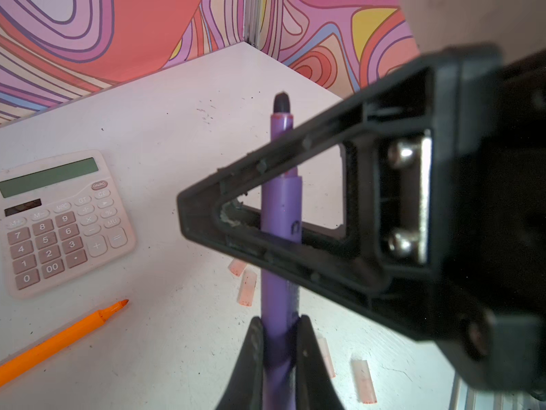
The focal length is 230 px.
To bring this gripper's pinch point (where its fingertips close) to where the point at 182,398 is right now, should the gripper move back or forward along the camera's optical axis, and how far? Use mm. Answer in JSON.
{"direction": "forward", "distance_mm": 132}

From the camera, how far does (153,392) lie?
22.6 cm

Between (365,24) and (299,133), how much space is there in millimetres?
616

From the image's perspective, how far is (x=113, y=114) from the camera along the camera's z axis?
1.371ft

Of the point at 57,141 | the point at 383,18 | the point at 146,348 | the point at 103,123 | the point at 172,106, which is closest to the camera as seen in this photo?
the point at 146,348

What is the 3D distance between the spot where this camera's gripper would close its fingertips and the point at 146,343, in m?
0.220

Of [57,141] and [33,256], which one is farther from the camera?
[57,141]

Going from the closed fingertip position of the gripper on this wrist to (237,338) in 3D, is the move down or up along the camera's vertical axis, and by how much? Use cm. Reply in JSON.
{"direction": "down", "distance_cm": 9.1}

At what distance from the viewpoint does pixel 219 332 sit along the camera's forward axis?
0.859 ft

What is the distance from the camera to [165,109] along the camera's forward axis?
17.73 inches

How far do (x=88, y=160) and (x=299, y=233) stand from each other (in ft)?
1.144

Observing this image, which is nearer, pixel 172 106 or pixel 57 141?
pixel 57 141

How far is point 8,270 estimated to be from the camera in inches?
9.77

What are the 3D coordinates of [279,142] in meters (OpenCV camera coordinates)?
(0.002, -0.017, 0.065)

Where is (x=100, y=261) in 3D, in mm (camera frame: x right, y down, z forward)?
(-201, 61, 270)

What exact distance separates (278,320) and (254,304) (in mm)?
214

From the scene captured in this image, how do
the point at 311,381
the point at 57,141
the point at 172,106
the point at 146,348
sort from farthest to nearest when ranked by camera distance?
the point at 172,106
the point at 57,141
the point at 146,348
the point at 311,381

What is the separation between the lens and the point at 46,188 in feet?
0.950

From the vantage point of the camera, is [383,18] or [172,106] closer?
[172,106]

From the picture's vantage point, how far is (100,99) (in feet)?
1.426

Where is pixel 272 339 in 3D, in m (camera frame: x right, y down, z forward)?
(0.000, 0.046, 0.084)

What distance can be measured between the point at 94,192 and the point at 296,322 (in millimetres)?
329

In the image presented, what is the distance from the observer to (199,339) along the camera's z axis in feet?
0.837

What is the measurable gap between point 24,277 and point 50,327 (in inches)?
2.27

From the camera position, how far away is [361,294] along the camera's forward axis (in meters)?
0.067

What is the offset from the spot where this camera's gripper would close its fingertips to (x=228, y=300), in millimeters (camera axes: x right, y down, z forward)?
(-55, 59, 186)

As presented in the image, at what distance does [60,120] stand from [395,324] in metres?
0.538
